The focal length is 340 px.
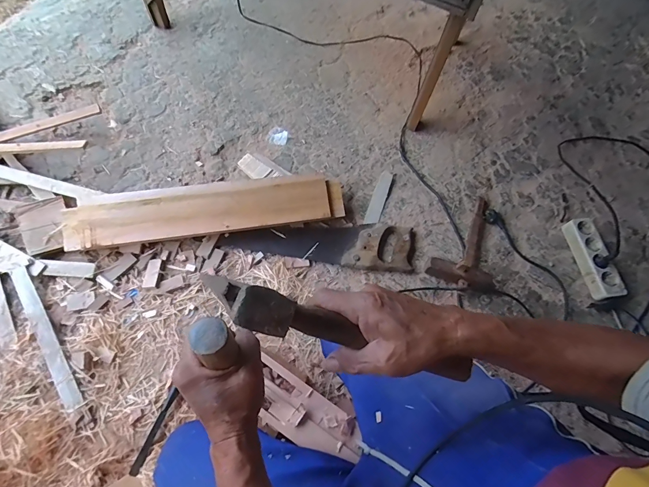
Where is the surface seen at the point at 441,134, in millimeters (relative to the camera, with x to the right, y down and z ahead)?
(338, -316, 980)

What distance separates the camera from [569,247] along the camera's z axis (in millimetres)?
864

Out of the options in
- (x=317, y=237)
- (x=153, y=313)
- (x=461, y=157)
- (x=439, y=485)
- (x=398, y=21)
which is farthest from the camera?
(x=398, y=21)

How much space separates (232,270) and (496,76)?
102.7 cm

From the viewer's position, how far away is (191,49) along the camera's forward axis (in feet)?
3.47

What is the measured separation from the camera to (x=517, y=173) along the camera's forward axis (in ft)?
3.15

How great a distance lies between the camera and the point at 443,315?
0.31 metres

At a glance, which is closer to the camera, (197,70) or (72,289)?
(72,289)

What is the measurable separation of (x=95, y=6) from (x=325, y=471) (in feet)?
4.77

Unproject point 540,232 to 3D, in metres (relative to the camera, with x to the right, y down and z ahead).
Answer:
(0.564, -0.028, 0.885)

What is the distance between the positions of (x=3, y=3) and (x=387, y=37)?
1.39m

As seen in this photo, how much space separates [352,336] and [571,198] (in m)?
0.94

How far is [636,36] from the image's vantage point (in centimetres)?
128.0

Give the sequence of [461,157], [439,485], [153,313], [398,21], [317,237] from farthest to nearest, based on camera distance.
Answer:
[398,21] → [461,157] → [317,237] → [153,313] → [439,485]

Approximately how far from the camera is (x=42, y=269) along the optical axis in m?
0.73

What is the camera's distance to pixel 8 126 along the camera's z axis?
0.90m

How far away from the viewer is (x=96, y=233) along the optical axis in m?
0.73

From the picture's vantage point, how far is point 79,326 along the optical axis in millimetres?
693

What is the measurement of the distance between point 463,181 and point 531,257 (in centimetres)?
25.7

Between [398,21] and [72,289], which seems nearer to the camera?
[72,289]

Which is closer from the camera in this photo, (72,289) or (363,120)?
(72,289)

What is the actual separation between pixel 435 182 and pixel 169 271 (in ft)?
2.31

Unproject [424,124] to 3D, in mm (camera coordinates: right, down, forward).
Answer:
(293, -348, 992)
